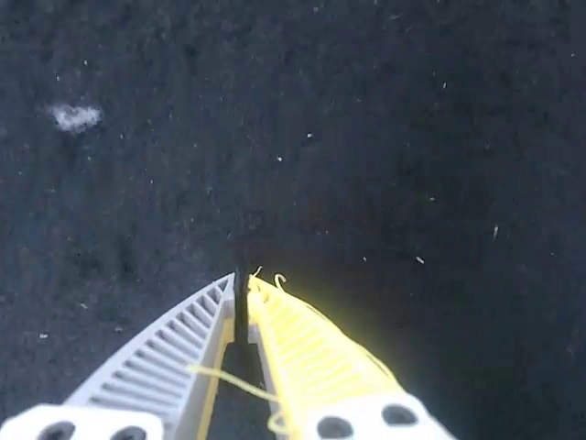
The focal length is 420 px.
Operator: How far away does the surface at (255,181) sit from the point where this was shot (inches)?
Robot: ~5.3 in
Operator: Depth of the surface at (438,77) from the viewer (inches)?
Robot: ~5.5 in
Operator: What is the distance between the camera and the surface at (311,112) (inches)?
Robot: ~5.4 in
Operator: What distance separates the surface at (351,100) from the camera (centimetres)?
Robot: ~13.9 cm
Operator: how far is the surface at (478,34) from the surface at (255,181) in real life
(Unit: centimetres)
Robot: ~9.1 cm
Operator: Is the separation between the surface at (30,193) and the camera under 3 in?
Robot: no
